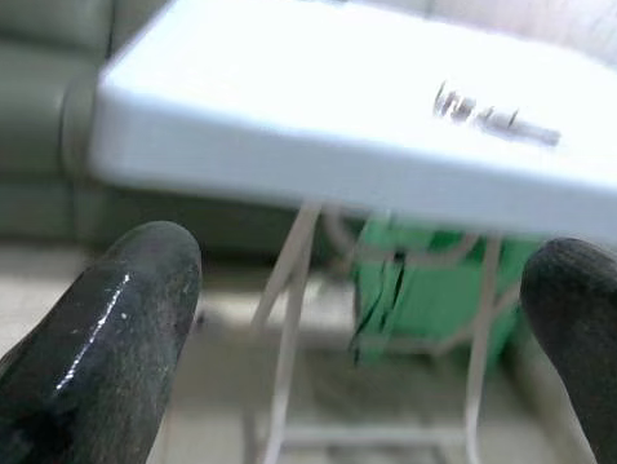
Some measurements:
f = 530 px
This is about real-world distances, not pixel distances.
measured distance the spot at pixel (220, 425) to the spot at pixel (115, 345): 943 millimetres
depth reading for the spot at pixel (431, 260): 830 millimetres
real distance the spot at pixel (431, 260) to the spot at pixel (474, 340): 150 millimetres
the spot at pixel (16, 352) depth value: 62 millimetres
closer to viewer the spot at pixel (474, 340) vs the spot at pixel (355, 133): the spot at pixel (355, 133)
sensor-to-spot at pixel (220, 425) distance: 940 millimetres
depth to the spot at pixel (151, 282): 77 millimetres
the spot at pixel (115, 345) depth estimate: 65 millimetres
